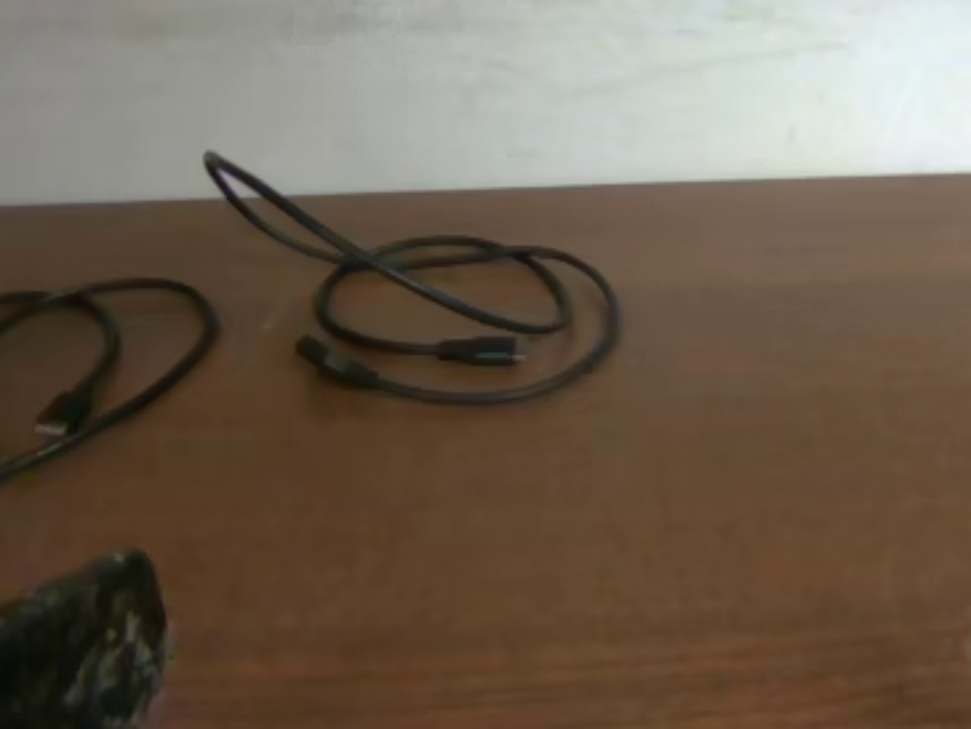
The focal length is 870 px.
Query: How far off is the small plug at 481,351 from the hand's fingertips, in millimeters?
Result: 351 mm
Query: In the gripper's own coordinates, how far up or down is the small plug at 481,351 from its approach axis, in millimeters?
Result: down 147 mm
